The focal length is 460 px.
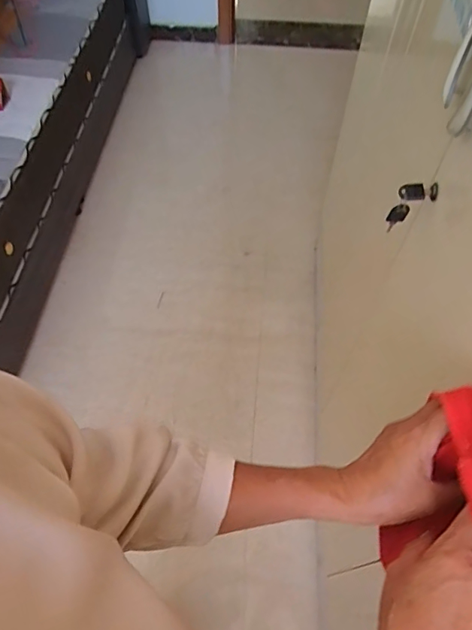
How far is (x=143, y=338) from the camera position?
5.521 feet

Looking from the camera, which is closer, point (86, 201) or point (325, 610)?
point (325, 610)

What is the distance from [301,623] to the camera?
113.4 cm

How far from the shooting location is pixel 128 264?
6.046ft

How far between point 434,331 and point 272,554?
2.669 feet

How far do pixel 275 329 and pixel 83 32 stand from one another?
1.373 m

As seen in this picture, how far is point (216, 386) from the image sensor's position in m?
1.614

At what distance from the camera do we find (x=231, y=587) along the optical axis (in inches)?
48.58

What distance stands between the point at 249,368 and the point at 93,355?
573mm

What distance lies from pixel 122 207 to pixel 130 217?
0.284 feet

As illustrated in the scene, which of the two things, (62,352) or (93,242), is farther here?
(93,242)

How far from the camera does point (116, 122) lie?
7.162ft

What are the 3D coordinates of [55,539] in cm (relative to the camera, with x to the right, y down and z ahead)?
(-7.7, 9.7, 19.8)

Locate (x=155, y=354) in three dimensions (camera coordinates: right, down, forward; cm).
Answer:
(-29.2, 14.2, 166.1)

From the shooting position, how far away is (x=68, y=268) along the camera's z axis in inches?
71.90

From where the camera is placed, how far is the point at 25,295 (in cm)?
150.7

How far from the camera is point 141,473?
0.356 metres

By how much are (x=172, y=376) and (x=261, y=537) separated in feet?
2.014

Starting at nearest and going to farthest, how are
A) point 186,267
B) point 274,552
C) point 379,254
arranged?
point 274,552
point 379,254
point 186,267

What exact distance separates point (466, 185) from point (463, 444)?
125.1 centimetres

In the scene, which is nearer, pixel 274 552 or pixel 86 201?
pixel 274 552

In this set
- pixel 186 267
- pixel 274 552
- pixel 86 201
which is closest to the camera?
pixel 274 552

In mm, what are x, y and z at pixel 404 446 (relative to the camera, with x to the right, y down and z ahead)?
(141, 110, 384)
